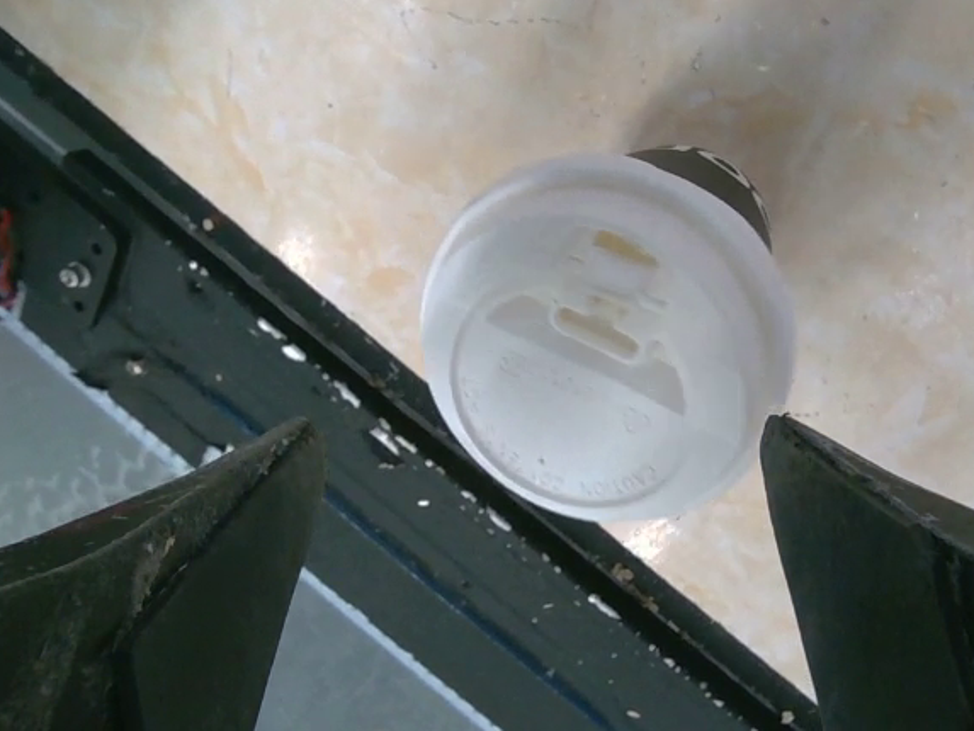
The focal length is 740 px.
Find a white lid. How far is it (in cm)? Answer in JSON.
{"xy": [607, 323], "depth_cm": 15.5}
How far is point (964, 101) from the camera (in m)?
0.22
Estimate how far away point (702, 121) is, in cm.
24.7
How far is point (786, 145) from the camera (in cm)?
24.1
